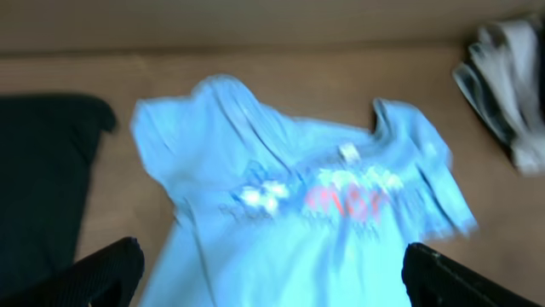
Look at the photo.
Does the end effector need a leftward or rightward shift to align with the T-shirt at (307, 195)?
=> right
can u tell if the white tag at (349, 152) is left or right of gripper
=> right
How far ahead of your fingertips is the white tag at (349, 152), counting only the way the gripper faces (inches)? Round it.
=> 14 inches
